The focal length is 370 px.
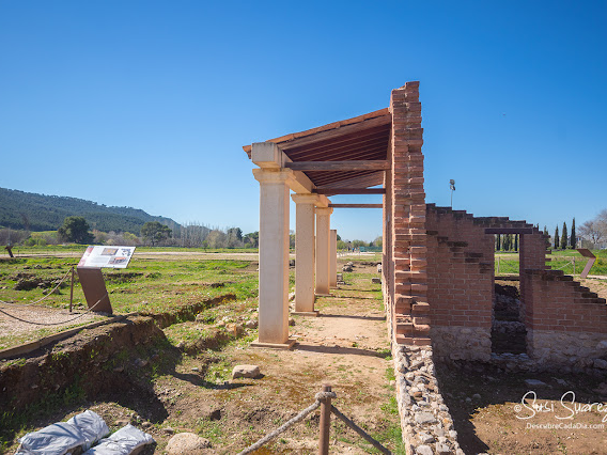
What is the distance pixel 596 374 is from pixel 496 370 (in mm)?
1758

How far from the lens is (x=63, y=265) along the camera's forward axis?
75.4ft

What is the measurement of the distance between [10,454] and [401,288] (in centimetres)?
555

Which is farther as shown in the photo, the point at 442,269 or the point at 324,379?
the point at 442,269

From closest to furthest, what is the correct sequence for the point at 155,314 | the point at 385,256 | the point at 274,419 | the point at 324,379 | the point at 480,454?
the point at 480,454 → the point at 274,419 → the point at 324,379 → the point at 155,314 → the point at 385,256

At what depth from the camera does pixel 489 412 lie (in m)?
5.73

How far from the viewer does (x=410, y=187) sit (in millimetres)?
6785

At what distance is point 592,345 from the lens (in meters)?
7.34

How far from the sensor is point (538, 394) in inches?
253

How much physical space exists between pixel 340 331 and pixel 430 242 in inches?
144

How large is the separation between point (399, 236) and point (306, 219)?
5.72m

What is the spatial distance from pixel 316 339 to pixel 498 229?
19.8 ft

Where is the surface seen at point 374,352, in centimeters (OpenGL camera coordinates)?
(147, -260, -778)

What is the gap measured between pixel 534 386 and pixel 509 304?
7349mm

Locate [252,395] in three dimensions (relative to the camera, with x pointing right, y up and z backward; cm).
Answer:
(-75, -247, -546)

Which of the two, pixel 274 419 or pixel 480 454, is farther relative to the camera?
pixel 274 419

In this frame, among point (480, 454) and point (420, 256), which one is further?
point (420, 256)

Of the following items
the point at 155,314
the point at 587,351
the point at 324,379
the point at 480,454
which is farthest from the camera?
the point at 155,314

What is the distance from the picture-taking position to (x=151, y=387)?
5697mm

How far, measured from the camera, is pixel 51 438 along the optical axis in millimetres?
3675

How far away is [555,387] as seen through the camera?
22.2 ft

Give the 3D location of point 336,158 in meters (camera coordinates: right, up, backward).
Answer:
(0.89, 1.91, -10.35)

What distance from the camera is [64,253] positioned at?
3737 cm
